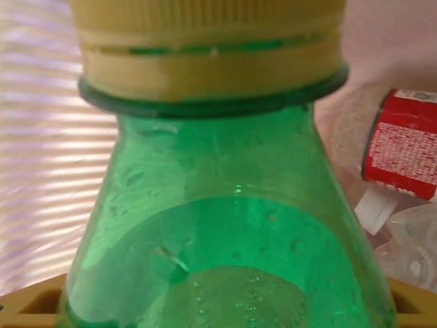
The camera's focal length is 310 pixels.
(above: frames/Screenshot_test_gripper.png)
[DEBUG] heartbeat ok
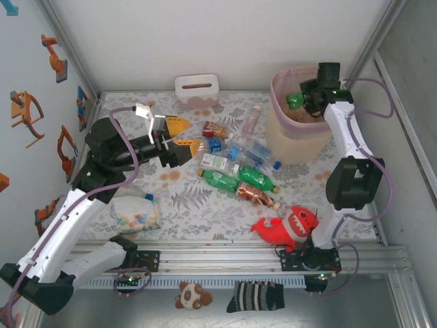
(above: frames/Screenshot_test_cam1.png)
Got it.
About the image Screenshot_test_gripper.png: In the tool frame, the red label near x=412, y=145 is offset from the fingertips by 104 millimeters right, 8 millimeters up and 82 millimeters forward.
